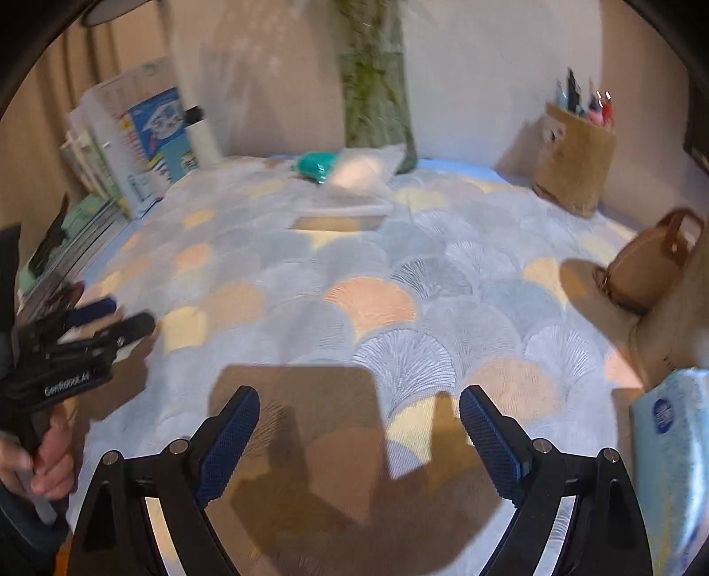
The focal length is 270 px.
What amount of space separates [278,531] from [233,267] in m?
0.195

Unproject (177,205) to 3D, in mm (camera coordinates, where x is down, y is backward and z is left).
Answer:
(-159, -320, 268)

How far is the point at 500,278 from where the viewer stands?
0.171 m

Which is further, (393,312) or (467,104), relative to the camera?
(467,104)

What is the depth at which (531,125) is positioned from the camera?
232 millimetres

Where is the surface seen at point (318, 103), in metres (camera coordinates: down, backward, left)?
(-0.314, -0.320, 0.058)

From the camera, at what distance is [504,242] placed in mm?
193

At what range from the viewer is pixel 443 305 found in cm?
16.3

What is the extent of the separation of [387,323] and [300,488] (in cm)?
10.2

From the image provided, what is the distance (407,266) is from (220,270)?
6.03 inches

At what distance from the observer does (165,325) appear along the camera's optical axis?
0.591 ft

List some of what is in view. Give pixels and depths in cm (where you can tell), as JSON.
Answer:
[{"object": "small brown pouch", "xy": [643, 270]}, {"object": "teal roll", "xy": [316, 165], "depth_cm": 26.7}, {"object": "blue-white tissue pack", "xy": [674, 452]}, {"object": "bag", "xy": [355, 186], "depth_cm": 22.3}]

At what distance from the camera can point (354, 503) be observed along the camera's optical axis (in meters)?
0.100

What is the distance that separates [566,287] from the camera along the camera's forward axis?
0.515 ft

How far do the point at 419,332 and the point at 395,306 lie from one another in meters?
0.023

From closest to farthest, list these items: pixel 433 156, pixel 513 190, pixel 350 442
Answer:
pixel 350 442
pixel 513 190
pixel 433 156

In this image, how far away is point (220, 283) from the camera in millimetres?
201

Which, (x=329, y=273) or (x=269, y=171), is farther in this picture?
(x=269, y=171)
